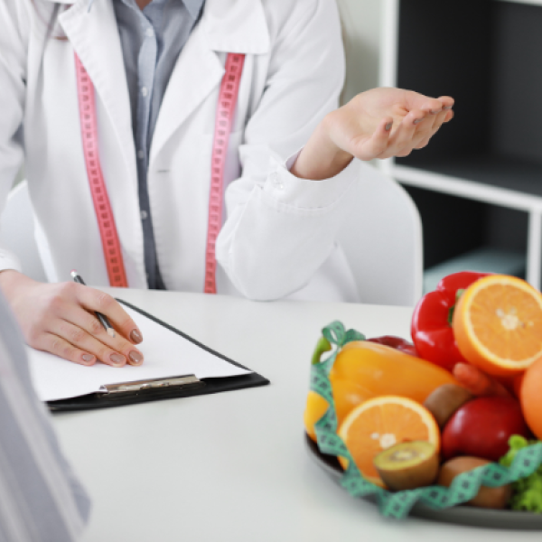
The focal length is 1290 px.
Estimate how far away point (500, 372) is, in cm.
110.9
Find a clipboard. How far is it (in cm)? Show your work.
Position in the image: (158, 384)
Opposite edges: (46, 402), (266, 378)
Apparent size = √((266 − 46)² + (402 − 378)²) = 221 px
True size ≈ 22.4 cm
Depth = focal length × true size ÷ apparent size = 1290 × 22.4 ÷ 221 = 130.8 cm
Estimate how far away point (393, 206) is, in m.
1.826
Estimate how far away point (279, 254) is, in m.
1.623
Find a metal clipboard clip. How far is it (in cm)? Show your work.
Position in the image: (150, 387)
Opposite edges: (98, 394), (203, 382)
Apparent size = √((203 − 98)² + (394 − 382)²) = 106 px
True size ≈ 10.8 cm
Depth = focal length × true size ÷ apparent size = 1290 × 10.8 ÷ 106 = 131.4 cm
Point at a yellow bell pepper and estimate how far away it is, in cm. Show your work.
Position in the image: (373, 378)
Opposite edges: (308, 397), (442, 368)
Apparent size = √((442 − 308)² + (397 − 368)²) = 137 px
True size ≈ 12.1 cm
Depth = focal length × true size ÷ apparent size = 1290 × 12.1 ÷ 137 = 113.9 cm
